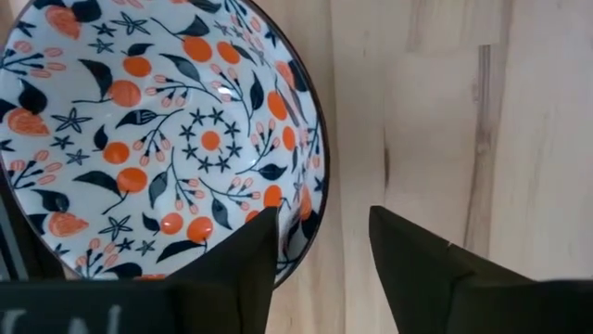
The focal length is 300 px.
1. lateral offset of the floral bowl @ column 158, row 131 from the gripper fingers?
Options: left by 7.7 centimetres | right by 7.7 centimetres
left by 7.7 centimetres
2. Would moving the gripper 2.6 centimetres in its pointing direction leave it still before the floral bowl @ column 158, row 131?
Options: Yes | No
Yes
